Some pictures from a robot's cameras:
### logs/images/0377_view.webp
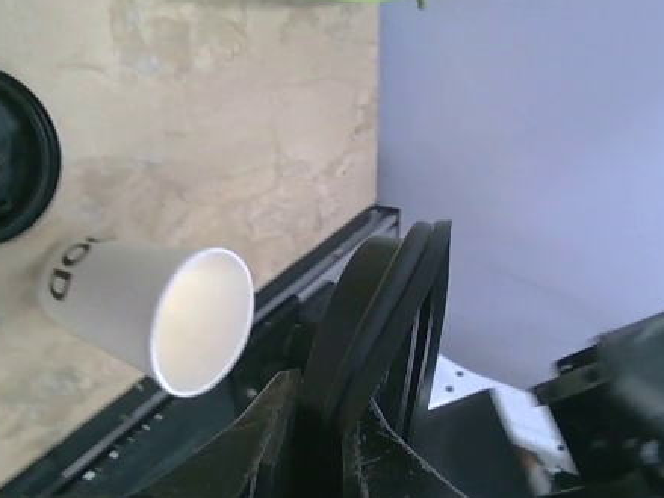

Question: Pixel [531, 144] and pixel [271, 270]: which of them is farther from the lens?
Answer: pixel [531, 144]

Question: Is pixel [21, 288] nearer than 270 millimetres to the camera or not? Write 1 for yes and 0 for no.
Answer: 0

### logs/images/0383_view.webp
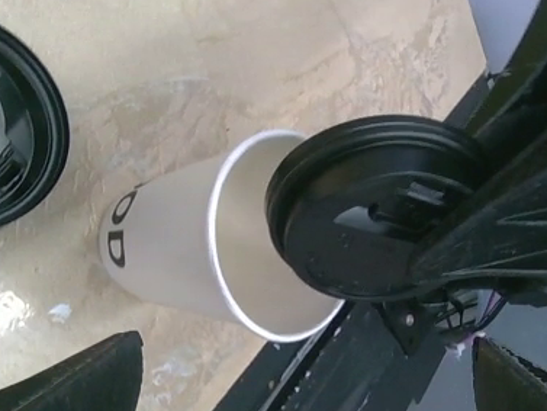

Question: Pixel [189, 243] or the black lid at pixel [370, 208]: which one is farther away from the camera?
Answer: pixel [189, 243]

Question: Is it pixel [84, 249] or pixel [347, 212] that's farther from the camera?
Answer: pixel [84, 249]

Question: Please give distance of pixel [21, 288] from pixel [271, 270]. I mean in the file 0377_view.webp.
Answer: 275 millimetres

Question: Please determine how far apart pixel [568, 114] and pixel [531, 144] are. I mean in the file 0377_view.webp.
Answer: 55 millimetres

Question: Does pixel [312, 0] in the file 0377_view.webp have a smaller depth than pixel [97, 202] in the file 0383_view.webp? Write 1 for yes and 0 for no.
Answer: 0

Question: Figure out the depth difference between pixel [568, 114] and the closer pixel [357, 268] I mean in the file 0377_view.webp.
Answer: 568 millimetres

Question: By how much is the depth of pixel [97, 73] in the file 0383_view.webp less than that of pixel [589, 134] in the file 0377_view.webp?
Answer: 381 millimetres

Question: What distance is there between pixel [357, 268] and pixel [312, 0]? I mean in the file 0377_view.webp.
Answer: 513 millimetres

